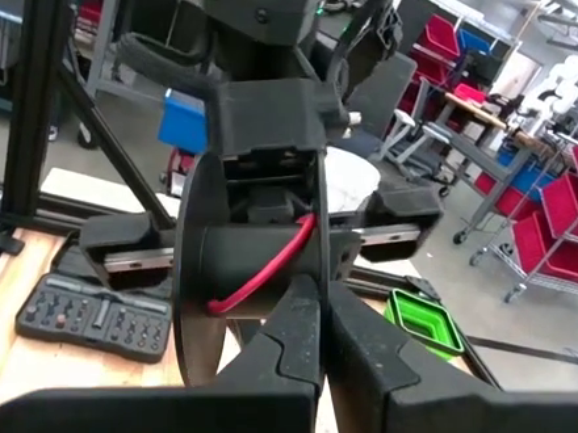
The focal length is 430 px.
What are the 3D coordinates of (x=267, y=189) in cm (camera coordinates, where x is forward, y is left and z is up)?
(21.6, 1.1, 1.4)

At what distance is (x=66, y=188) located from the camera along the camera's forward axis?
2.224 feet

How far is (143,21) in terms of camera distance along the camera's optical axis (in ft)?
9.65

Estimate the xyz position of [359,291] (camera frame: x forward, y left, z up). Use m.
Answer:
(0.766, -0.126, -0.136)

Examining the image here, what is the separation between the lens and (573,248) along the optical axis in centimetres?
296.0

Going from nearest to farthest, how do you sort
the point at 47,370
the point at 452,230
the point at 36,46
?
the point at 47,370 < the point at 36,46 < the point at 452,230

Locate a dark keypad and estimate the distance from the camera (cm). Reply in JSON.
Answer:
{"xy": [96, 320], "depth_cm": 46.4}

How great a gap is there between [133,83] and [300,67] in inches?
99.08

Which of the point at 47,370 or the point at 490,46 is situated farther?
the point at 490,46

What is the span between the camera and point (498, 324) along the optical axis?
2.63 metres

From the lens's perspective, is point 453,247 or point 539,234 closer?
point 539,234

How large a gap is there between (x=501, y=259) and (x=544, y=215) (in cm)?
44.7

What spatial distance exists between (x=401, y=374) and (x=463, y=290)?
9.965 feet

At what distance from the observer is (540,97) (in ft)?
10.41

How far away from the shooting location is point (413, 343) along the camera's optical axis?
72mm

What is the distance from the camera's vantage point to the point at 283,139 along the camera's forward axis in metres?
0.18

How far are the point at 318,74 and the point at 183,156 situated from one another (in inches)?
78.60

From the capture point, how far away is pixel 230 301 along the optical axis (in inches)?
4.62
